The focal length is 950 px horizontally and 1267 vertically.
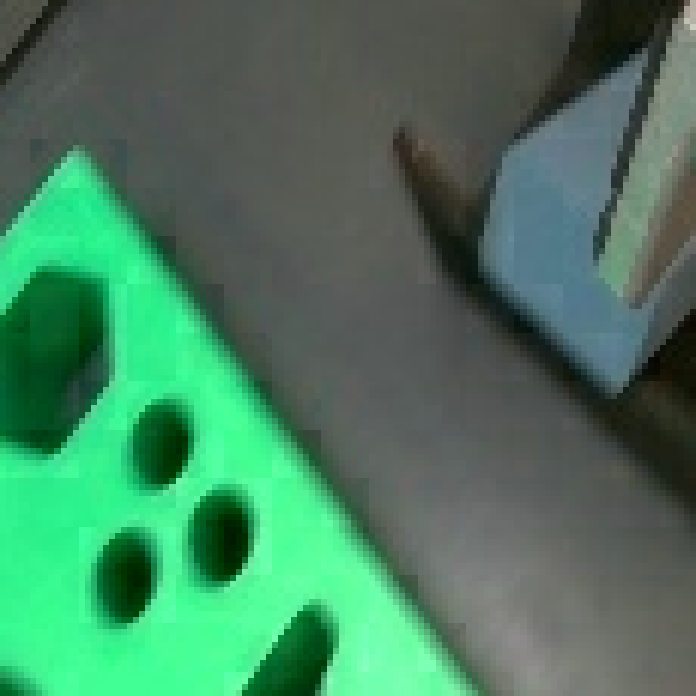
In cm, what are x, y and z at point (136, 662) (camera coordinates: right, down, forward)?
(-6.3, 6.9, 29.0)

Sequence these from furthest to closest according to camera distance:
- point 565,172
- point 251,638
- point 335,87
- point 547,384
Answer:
1. point 335,87
2. point 547,384
3. point 251,638
4. point 565,172

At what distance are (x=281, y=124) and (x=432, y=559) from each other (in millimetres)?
146

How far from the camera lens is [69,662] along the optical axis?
0.971 feet

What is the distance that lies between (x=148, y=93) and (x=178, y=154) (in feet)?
0.098

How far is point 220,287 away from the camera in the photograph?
37.2 cm

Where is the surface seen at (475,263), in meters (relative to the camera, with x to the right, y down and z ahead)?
(0.040, -0.020, 0.297)

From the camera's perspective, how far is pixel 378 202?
1.190 feet

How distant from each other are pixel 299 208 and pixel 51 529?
0.129 m

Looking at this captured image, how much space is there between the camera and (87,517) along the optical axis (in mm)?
306

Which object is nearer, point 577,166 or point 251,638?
point 577,166

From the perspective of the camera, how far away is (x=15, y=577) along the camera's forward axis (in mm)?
308

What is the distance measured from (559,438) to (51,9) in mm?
277

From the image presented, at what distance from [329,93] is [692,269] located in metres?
0.175

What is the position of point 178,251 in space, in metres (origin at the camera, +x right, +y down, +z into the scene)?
(-0.068, -0.030, 0.382)

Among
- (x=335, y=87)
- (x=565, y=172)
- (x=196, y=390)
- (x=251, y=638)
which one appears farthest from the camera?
(x=335, y=87)

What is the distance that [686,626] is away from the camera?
0.976ft

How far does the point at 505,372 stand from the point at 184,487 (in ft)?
0.372

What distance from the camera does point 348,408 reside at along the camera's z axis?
34.5 centimetres

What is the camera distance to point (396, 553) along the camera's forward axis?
0.328 meters

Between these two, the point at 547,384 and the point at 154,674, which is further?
the point at 547,384

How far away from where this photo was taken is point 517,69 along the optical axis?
0.360 metres

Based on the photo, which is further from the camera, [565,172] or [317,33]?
[317,33]
